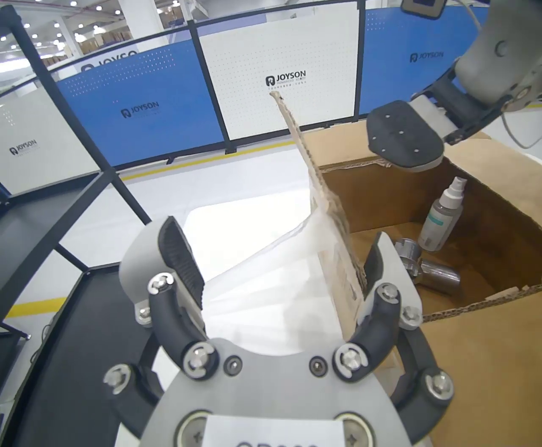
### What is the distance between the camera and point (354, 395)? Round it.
5 cm

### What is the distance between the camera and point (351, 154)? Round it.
31 cm

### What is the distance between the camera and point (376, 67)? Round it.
198 cm

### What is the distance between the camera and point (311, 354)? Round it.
6 cm

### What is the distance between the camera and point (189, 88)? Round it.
194 cm

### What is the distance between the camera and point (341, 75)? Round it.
200 cm

